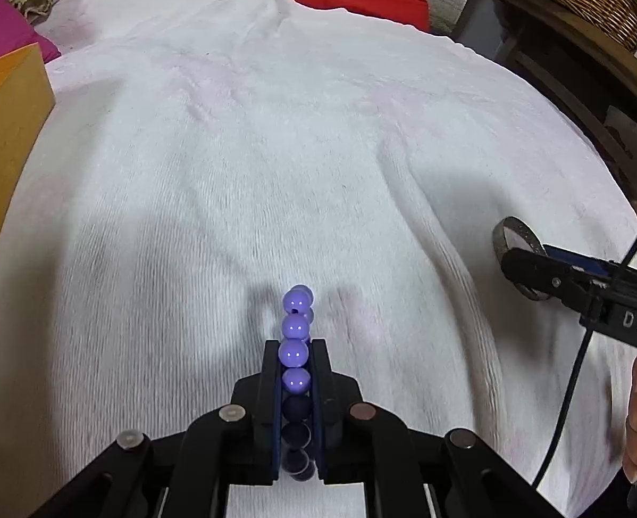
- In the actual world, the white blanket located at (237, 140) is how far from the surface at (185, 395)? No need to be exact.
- ~15 cm.
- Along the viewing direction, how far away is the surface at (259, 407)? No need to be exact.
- ~8 cm.
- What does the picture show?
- A black gripper holds a purple beaded loop over a white cloth, with another black gripper holding a ring-shaped item at the right.
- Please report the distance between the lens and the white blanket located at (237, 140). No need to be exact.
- ~20 cm.
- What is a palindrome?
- A palindrome is a word or phrase that reads the same forwards and backwards.
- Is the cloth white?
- Yes, it's white.
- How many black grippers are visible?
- Two grippers.
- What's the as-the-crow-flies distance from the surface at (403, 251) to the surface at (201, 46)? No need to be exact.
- ~29 cm.
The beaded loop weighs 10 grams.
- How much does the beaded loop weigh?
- The beaded loop weighs 10 grams.
